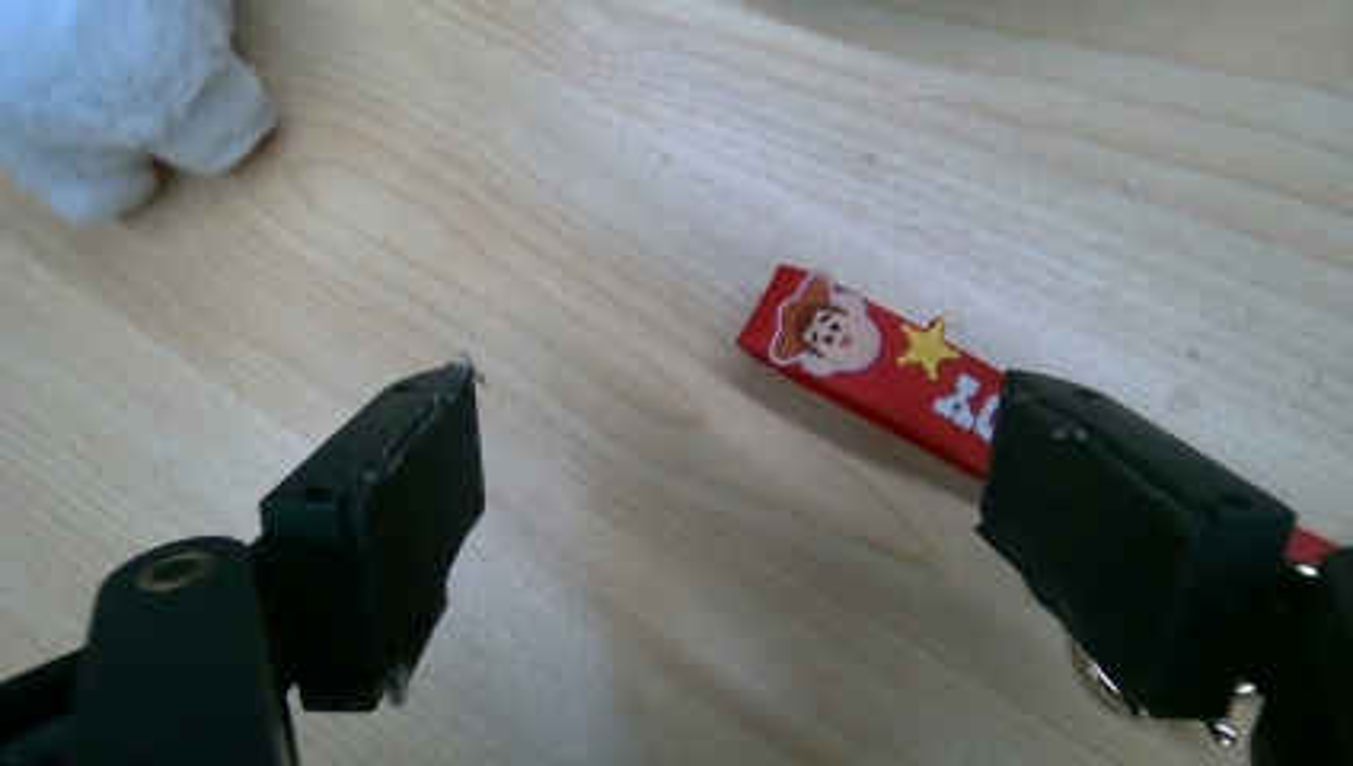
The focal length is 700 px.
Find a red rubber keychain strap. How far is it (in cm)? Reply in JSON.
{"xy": [872, 359], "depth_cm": 11.5}
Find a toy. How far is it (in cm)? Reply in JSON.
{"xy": [129, 87], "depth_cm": 11.8}
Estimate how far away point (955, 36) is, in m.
0.138
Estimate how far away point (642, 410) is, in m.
0.132
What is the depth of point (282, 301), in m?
0.144
